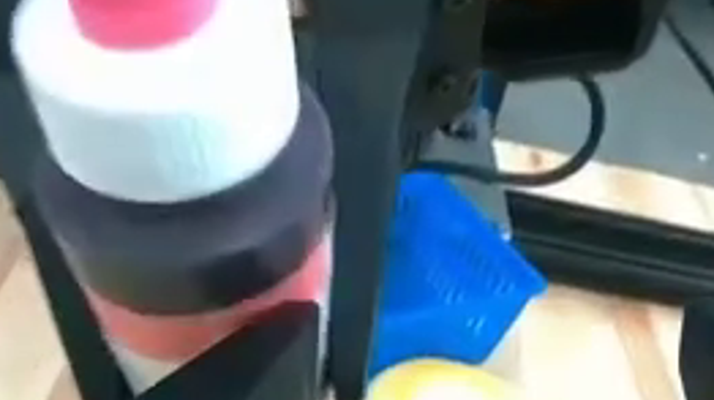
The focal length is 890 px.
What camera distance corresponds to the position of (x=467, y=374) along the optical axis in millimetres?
404

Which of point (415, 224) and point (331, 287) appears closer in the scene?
point (331, 287)

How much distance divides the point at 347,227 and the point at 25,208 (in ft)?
0.151

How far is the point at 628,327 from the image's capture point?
1.680 feet

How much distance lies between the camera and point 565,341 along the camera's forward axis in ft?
1.606

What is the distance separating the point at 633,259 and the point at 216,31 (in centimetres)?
49.7

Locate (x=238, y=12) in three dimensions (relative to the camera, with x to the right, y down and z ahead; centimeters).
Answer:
(-1.1, -1.8, 8.5)

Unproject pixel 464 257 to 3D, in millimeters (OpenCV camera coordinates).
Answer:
(57, 30, 462)

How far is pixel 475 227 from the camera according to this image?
1.527ft

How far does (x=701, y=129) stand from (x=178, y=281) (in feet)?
10.904

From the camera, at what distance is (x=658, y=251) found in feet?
1.873

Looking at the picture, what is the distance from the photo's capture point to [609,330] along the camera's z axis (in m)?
0.505

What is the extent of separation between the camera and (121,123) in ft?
0.274

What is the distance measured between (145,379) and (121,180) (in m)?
0.034

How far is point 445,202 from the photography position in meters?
0.479

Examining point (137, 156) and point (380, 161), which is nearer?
point (137, 156)

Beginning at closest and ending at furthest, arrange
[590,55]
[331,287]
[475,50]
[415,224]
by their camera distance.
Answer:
1. [331,287]
2. [475,50]
3. [590,55]
4. [415,224]

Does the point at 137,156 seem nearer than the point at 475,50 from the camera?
Yes

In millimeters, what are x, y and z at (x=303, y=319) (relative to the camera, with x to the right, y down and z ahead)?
(-6, 13, 100)

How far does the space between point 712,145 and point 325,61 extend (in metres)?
3.171

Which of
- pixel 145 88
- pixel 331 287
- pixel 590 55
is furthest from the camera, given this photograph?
pixel 590 55

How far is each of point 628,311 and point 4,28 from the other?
457mm

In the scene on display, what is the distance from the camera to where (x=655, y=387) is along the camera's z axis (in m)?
0.469
